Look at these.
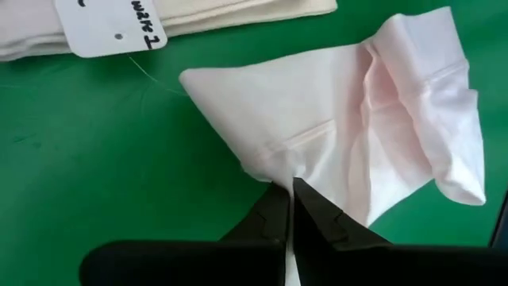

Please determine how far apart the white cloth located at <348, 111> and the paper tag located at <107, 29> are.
13.5 cm
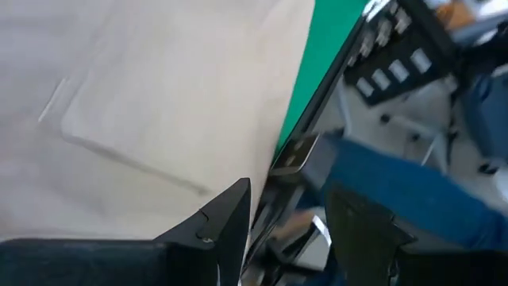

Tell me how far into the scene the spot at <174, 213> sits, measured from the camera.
19.3 cm
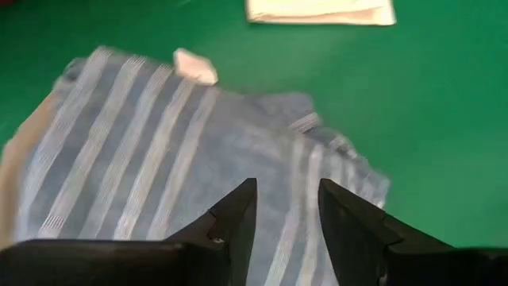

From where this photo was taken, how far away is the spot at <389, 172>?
27.5 cm
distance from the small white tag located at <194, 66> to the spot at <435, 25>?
30.6 cm
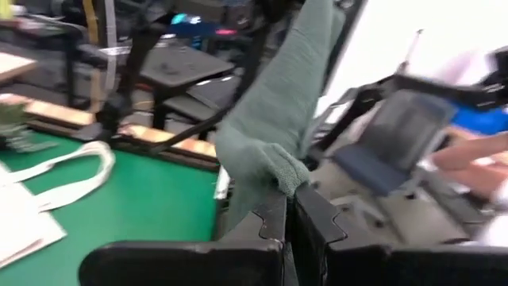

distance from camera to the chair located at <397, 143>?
193.6 cm
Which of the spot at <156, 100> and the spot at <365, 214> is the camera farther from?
the spot at <365, 214>
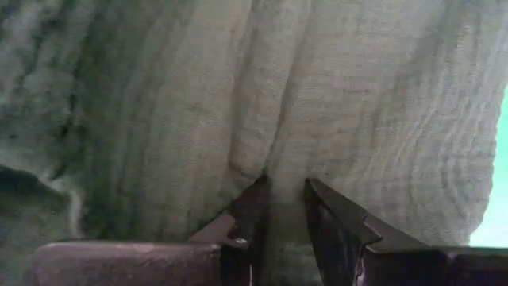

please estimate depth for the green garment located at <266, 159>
10.6 cm
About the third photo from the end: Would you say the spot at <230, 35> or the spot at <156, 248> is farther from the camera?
the spot at <230, 35>
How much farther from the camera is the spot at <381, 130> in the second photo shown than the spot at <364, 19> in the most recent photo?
156.3 cm
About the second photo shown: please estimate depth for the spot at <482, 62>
47.8 cm
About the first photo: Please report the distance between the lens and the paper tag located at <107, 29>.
10.4 cm
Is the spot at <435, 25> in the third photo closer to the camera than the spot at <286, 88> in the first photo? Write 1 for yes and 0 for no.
0
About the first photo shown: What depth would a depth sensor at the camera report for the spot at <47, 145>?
10.5 cm
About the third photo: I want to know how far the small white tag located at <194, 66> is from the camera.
26.2 cm
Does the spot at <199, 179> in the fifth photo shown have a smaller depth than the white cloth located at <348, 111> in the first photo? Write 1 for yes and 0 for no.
1
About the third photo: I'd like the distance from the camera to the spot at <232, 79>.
27.0 cm
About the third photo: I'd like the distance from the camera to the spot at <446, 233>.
27.1 cm
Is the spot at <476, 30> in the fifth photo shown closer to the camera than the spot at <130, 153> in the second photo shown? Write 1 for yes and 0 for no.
1
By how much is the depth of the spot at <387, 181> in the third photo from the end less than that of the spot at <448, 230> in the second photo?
21.3 cm
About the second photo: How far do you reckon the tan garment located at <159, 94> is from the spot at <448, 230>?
56.4 cm
